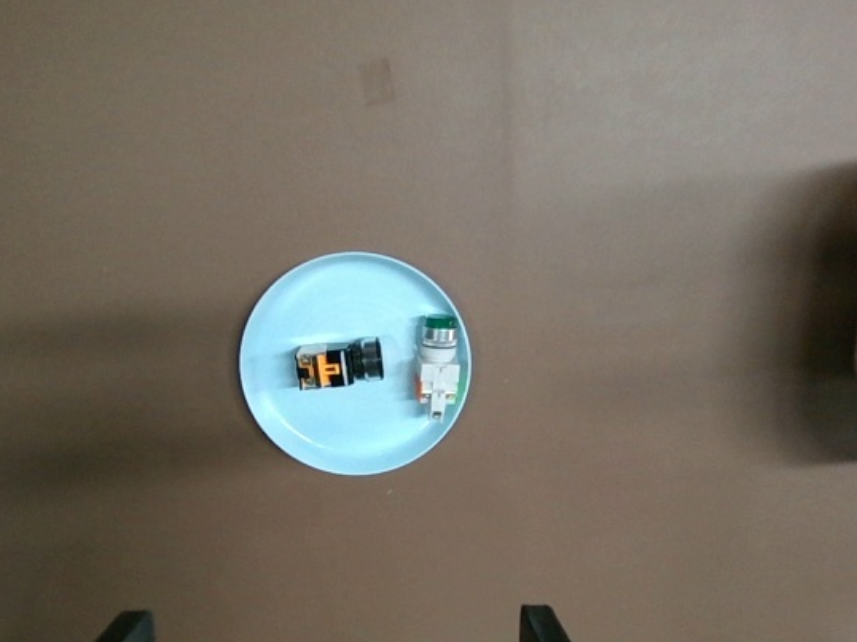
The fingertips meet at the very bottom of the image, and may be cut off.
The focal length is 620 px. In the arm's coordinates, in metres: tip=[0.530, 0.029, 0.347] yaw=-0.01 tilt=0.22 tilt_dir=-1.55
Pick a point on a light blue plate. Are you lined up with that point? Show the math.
Light blue plate: at (367, 427)
Where the gripper would land: (364, 331)
Gap right in the picture ~ 0.001 m
Gap up in the picture ~ -0.083 m
Picture right, in the arm's axes = (cos(yaw), sin(yaw)) = (cos(-0.01), sin(-0.01)) = (1.000, -0.010)
Picture up, in the arm's axes = (-sin(yaw), cos(yaw)) = (0.010, 1.000)
Move = gap right * picture right + gap up * picture up = 0.001 * (1.000, -0.010) + (-0.083) * (0.010, 1.000) = (0.000, -0.083) m
New position = tip + move = (0.530, 0.029) + (0.000, -0.083) = (0.530, -0.054) m
Length of the move = sqrt(0.000**2 + (-0.083)**2) = 0.083 m
Lined up (within 0.02 m)? 0.083 >= 0.02, so no
